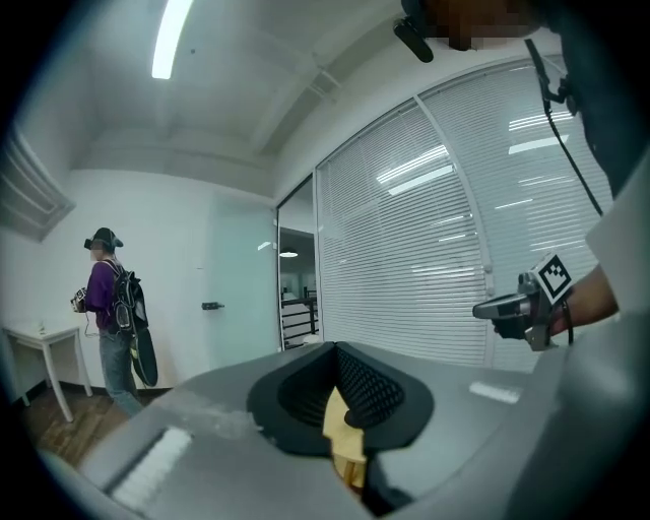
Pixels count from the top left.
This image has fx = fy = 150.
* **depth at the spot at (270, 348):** 1.767 m
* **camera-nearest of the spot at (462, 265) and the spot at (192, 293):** the spot at (462, 265)
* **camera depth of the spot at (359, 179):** 1.064 m
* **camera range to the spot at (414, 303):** 0.744 m
